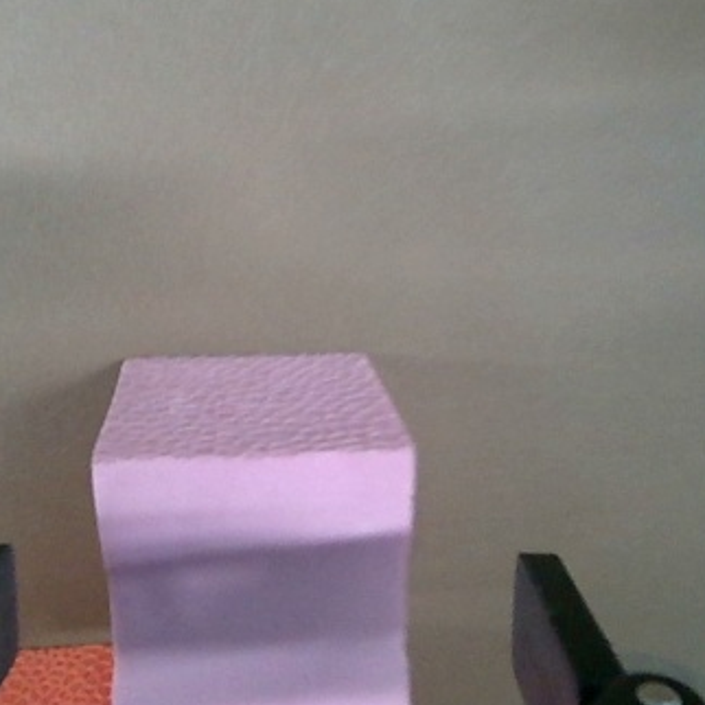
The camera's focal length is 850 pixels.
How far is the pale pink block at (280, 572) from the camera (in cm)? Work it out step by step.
True size ≈ 5.7 cm
Endpoints: (106, 572), (408, 572)
Size in the image = 408 − 106 = 302 px
Depth = focal length × true size / size in the image = 850 × 5.7 / 302 = 16.0 cm
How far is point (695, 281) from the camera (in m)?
0.223
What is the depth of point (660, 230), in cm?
21.9
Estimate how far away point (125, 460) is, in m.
0.152
